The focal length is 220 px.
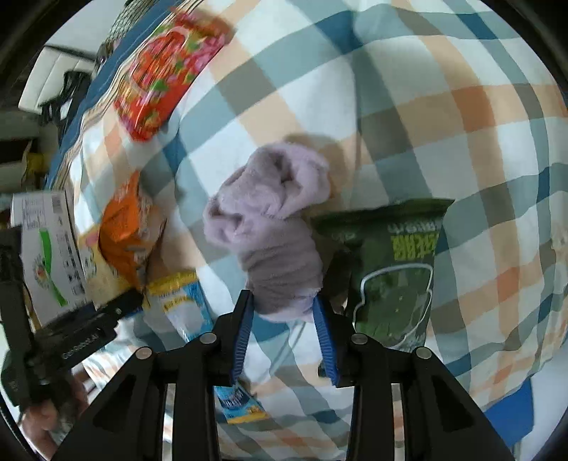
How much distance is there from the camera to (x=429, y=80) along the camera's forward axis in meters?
0.068

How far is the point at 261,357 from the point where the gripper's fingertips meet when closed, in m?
0.050

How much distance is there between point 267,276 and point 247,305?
0.054 feet

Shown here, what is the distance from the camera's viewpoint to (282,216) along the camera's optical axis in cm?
9.2

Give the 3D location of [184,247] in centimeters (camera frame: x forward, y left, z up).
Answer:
(13.3, 6.4, -0.5)

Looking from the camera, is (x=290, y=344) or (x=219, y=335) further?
(x=290, y=344)

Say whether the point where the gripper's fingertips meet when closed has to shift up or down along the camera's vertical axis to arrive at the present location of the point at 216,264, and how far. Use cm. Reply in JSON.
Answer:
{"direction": "up", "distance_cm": 2.2}

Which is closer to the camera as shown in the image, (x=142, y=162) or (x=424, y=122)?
(x=424, y=122)

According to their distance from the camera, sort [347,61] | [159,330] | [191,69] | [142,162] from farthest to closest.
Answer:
[159,330] → [142,162] → [191,69] → [347,61]

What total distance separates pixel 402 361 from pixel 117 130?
0.776 ft

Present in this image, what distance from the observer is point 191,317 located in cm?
13.5

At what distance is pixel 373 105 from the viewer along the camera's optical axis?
0.273 feet

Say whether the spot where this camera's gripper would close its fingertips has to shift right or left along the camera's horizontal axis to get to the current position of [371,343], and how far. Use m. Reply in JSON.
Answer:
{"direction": "right", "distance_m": 0.031}

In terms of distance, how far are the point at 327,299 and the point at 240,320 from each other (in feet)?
0.137

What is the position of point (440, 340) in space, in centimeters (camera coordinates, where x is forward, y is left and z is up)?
(10.6, -10.5, -6.6)

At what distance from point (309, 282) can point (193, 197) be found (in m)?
0.083

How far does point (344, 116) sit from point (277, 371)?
0.163m

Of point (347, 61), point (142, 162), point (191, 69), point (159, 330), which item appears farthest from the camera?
point (159, 330)

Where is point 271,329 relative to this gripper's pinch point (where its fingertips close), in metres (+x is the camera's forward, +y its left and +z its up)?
(0.003, 0.008, -0.021)

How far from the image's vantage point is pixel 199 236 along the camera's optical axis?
0.128 m

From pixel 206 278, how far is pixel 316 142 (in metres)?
0.105

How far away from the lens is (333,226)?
0.320ft

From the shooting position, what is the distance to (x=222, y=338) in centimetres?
7.5

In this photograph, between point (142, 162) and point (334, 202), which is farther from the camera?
point (142, 162)

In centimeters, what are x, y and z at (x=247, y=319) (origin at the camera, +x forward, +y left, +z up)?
(9.2, 1.6, -3.5)

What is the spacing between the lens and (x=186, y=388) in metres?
0.048

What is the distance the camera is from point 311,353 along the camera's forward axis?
0.422ft
